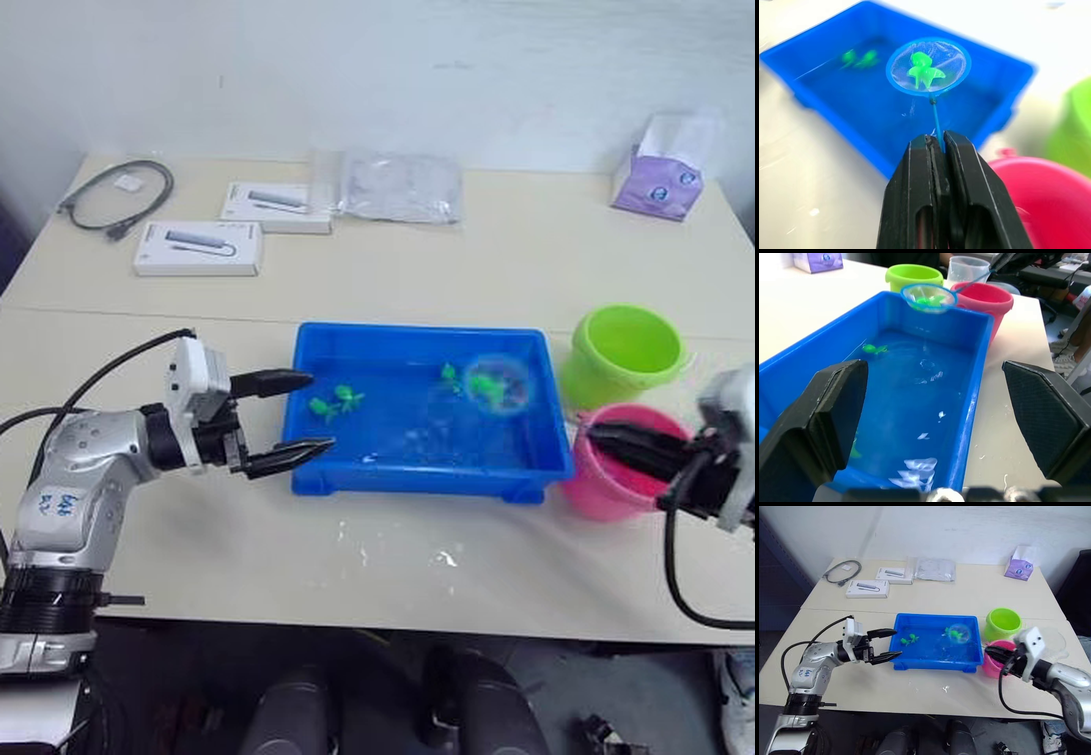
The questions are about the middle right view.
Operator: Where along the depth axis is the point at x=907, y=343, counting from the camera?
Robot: 34.7cm
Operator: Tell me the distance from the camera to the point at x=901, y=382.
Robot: 27.9cm
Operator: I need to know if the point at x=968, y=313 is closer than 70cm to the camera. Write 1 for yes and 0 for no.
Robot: 1
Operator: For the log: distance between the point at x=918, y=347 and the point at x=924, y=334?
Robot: 2.7cm
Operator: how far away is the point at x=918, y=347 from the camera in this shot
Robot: 34.2cm
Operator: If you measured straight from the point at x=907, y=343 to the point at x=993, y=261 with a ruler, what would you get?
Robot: 18.5cm
